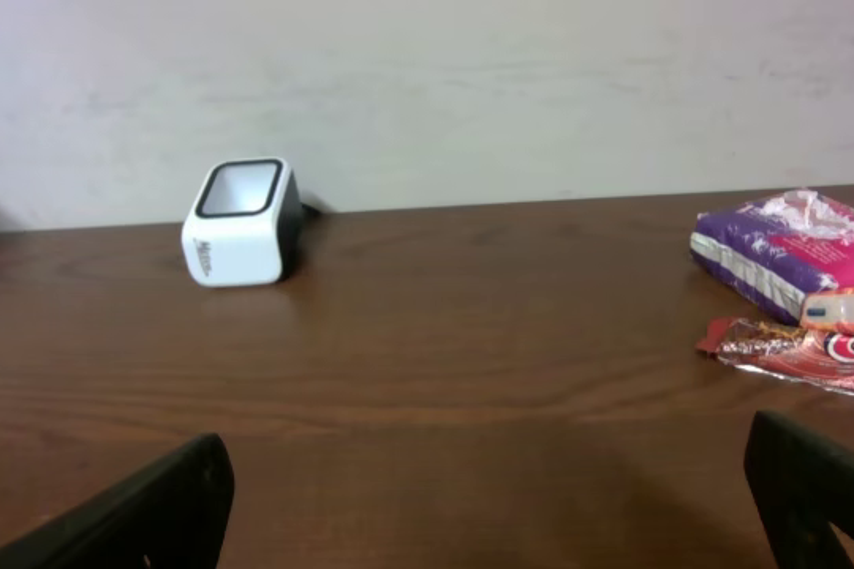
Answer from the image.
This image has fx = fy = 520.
Operator: How far forward is the purple snack packet at (793, 245), measured from the fingertips along where the gripper points (millimetres)?
Robot: In the gripper's forward direction, the gap from the tips to the purple snack packet at (793, 245) measures 287 mm.
Operator: Lateral shift needed to align the end effector with the purple snack packet at (793, 245) (millimetres)?
Robot: The lateral move that lines the hand up with the purple snack packet at (793, 245) is 236 mm right.
